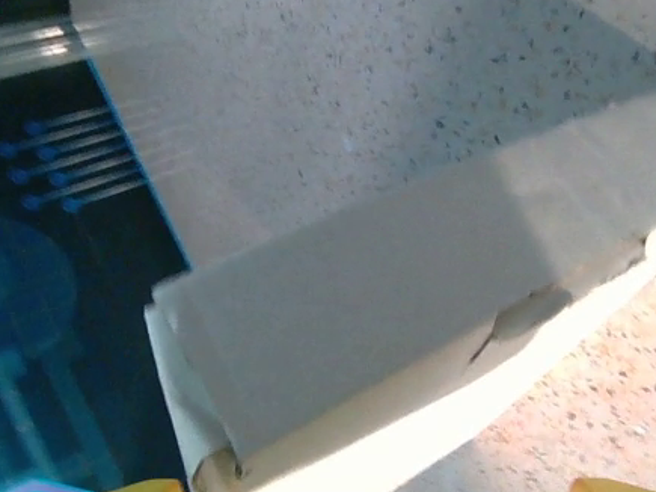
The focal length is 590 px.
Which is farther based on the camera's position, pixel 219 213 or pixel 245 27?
pixel 219 213

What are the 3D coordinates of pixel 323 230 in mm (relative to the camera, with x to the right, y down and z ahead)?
(-1, -2, 94)

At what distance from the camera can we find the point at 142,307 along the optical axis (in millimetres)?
744

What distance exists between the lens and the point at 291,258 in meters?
0.091

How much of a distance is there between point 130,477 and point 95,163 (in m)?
0.392

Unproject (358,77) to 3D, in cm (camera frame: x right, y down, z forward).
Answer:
(1.3, -7.1, 25.7)

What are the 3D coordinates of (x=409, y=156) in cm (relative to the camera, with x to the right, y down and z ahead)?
(3.4, -3.7, 24.4)

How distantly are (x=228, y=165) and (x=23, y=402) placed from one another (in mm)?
419

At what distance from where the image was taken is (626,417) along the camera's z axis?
18.7 centimetres

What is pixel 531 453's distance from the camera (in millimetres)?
242

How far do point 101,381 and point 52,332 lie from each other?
8.0 cm

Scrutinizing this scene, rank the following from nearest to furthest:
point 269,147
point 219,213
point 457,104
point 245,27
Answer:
point 457,104, point 245,27, point 269,147, point 219,213

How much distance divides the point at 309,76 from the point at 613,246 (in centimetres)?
21.3

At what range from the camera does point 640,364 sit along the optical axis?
0.175 meters

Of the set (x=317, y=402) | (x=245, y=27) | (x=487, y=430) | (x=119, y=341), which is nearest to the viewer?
(x=317, y=402)

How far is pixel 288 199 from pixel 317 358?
29.4 cm

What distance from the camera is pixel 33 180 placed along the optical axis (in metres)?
0.753

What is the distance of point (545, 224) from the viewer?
106 mm

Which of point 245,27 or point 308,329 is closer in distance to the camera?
point 308,329

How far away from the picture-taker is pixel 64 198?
0.757 metres

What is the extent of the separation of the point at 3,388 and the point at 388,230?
2.306 feet

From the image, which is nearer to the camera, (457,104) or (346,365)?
(346,365)

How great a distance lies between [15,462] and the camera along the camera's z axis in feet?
2.133
